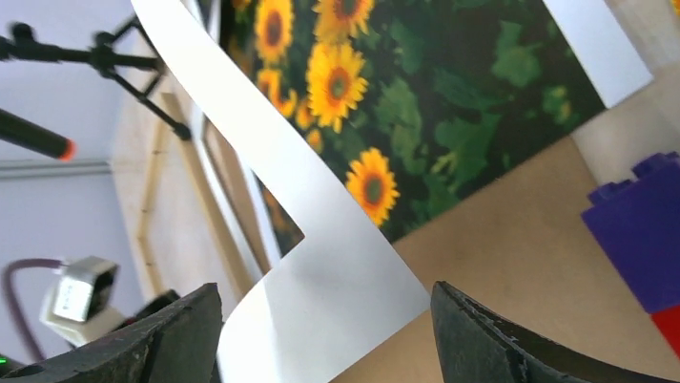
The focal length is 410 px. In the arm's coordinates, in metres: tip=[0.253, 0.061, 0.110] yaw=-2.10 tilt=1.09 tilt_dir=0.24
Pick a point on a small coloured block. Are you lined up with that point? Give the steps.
Small coloured block: at (664, 219)
Where the gripper would land, going straight down: (484, 251)
Error right in the picture ≈ 0.079 m
Error up in the picture ≈ 0.029 m
Picture right, in the arm's axes = (cos(yaw), sin(yaw)) = (cos(-2.10), sin(-2.10)) = (-0.505, -0.863)
Picture up, in the arm's axes = (-sin(yaw), cos(yaw)) = (0.863, -0.505)
Move = error right × picture right + error up × picture up = 0.079 × (-0.505, -0.863) + 0.029 × (0.863, -0.505) = (-0.015, -0.083) m
New position = tip + move = (0.253, 0.061) + (-0.015, -0.083) = (0.238, -0.022) m
Length of the move = √((-0.015)² + (-0.083)²) = 0.084 m
Lined up (within 0.02 m)? 0.084 ≥ 0.02, so no
